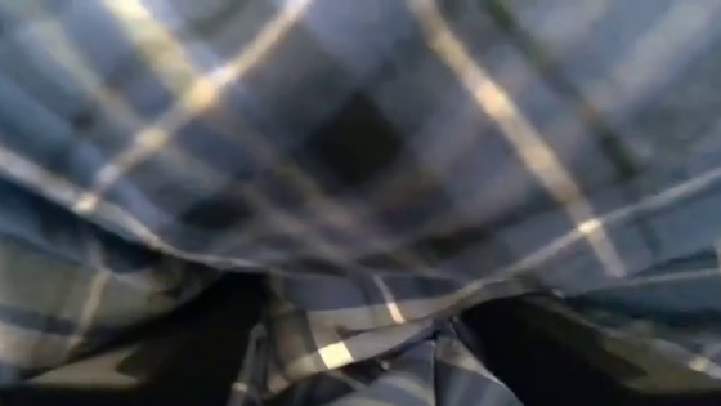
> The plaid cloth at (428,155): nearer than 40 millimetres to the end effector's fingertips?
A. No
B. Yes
A
